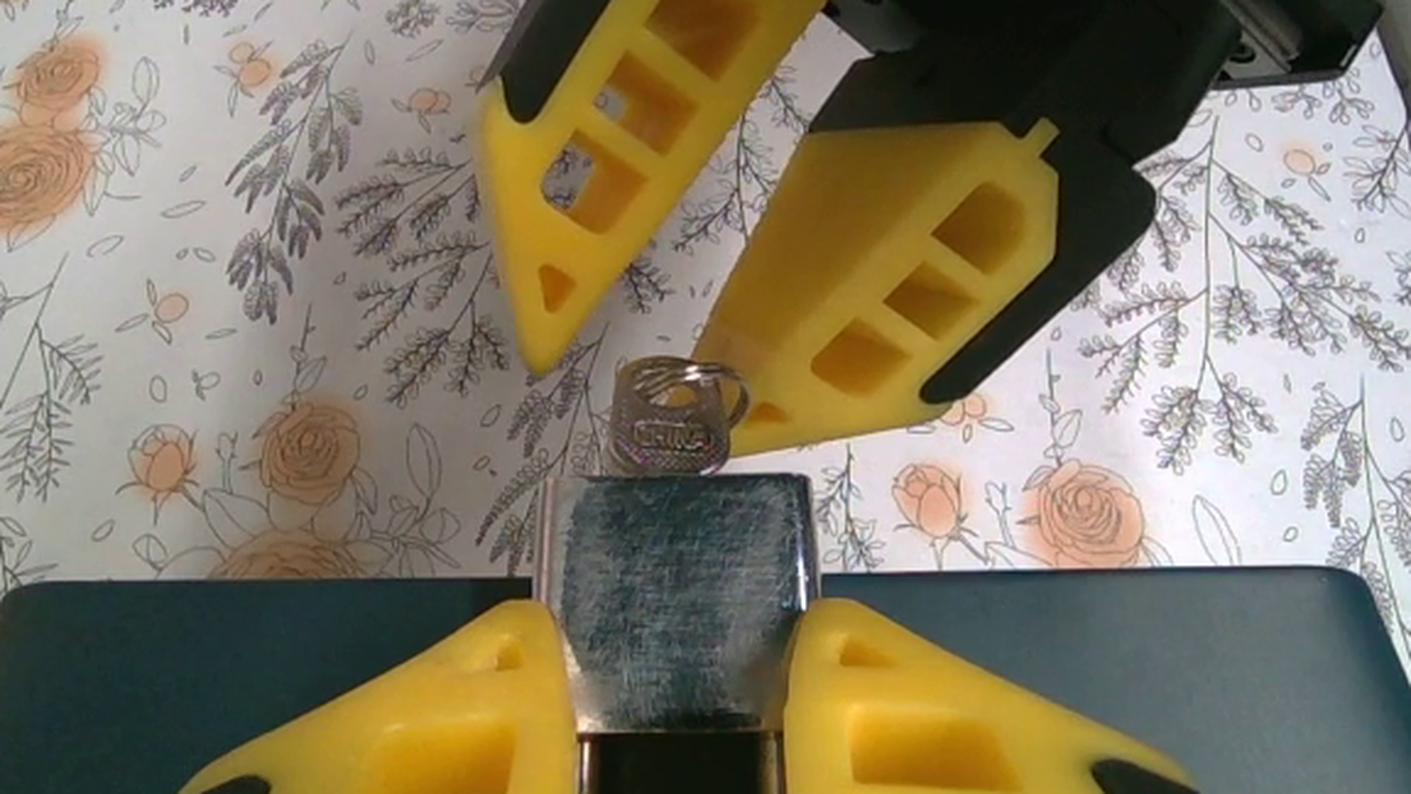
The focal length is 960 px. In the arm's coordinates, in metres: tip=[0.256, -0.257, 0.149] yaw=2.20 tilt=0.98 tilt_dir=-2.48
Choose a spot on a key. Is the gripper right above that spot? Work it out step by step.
Key: at (669, 420)
Going straight down, the gripper lands at: (678, 662)
Error right in the picture: about -0.001 m
Error up in the picture: about 0.026 m
Picture right, in the arm's axes = (cos(yaw), sin(yaw)) = (cos(2.20), sin(2.20)) = (-0.589, 0.808)
Picture up, in the arm's axes = (-sin(yaw), cos(yaw)) = (-0.808, -0.589)
Move = error right * picture right + error up * picture up = -0.001 * (-0.589, 0.808) + 0.026 * (-0.808, -0.589) = (-0.020, -0.016) m
Target = tip + move = (0.256, -0.257) + (-0.020, -0.016) = (0.236, -0.273) m
Length of the move = sqrt((-0.020)^2 + (-0.016)^2) = 0.026 m
Lined up (within 0.02 m)? 0.026 >= 0.02, so no
